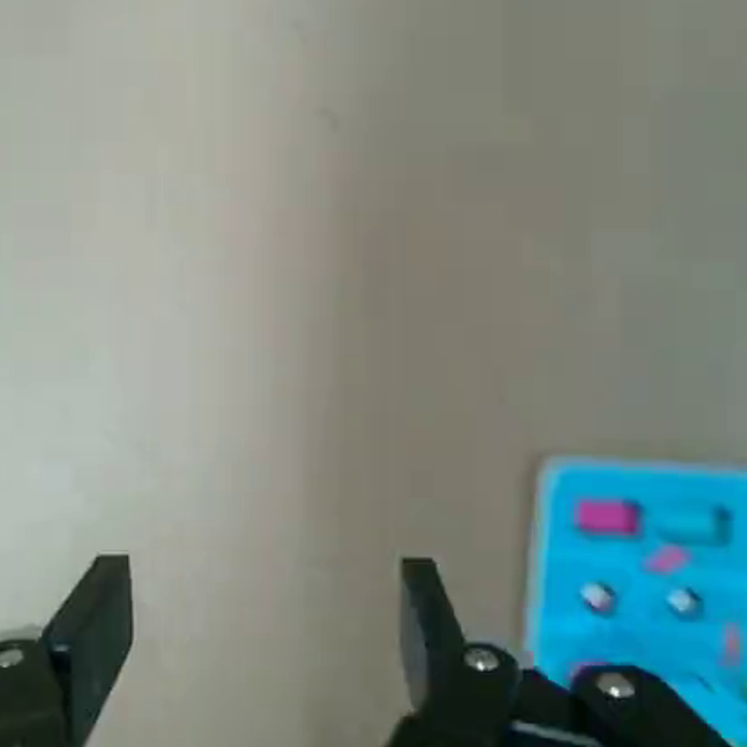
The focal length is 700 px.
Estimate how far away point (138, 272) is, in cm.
27.3
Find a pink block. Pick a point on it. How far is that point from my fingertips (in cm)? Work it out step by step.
Where the fingertips would meet: at (268, 585), depth ≈ 15.6 cm
Pink block: at (597, 518), depth ≈ 26.4 cm
Ahead = object depth - fingertip depth = 26.4 - 15.6 = 10.8 cm
Right of the fingertips ≈ 11.9 cm
Down from the fingertips ≈ 1.0 cm
Straight-line distance = √(ahead² + right² + down²) = √(10.8² + 11.9² + 1.0²) = 16.1 cm
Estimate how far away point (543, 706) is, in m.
0.100
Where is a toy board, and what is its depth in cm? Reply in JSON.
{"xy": [729, 583], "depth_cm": 26.3}
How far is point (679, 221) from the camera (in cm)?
25.7
